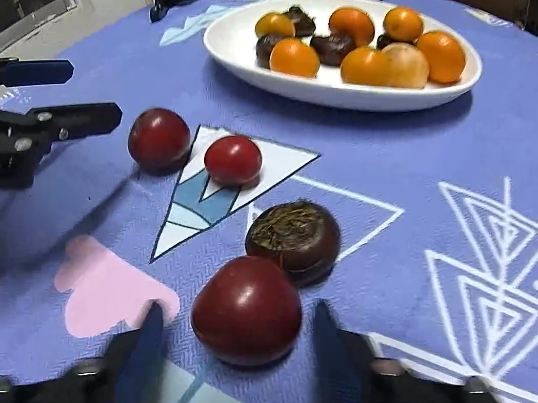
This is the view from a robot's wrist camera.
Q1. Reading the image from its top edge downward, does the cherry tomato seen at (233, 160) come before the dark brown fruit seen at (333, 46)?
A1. no

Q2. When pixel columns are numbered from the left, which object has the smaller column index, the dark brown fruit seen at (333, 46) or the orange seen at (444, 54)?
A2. the dark brown fruit

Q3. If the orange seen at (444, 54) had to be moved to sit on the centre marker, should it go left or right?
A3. left

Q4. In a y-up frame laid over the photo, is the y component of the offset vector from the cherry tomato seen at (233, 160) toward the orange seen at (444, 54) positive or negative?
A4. positive

